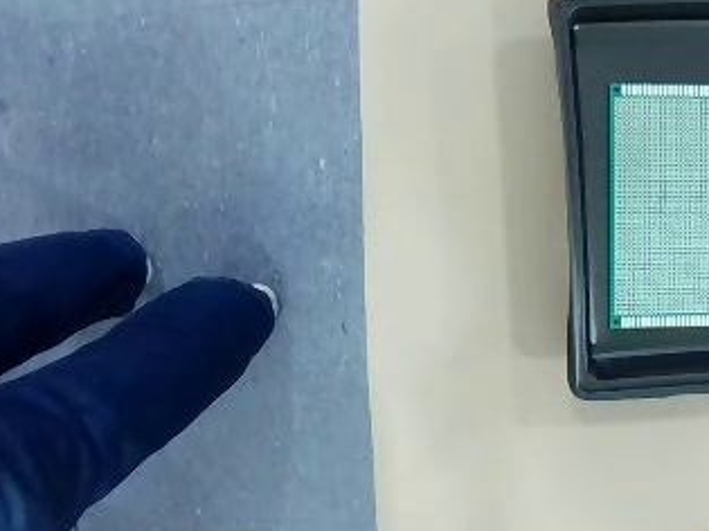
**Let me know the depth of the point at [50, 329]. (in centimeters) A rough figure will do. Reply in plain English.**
Relative to the camera, the point at [50, 329] sits at a depth of 104 centimeters.

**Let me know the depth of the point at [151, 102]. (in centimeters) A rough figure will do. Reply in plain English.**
Relative to the camera, the point at [151, 102] sits at a depth of 134 centimeters.

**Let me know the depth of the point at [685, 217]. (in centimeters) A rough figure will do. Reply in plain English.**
Relative to the camera, the point at [685, 217] sits at a depth of 37 centimeters.

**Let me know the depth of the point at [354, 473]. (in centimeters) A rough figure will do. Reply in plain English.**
Relative to the camera, the point at [354, 473] sits at a depth of 138 centimeters.

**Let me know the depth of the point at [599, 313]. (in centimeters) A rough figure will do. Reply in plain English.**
Relative to the camera, the point at [599, 313] sits at a depth of 38 centimeters.

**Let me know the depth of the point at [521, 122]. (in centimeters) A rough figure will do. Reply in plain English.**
Relative to the camera, the point at [521, 122] sits at a depth of 38 centimeters.

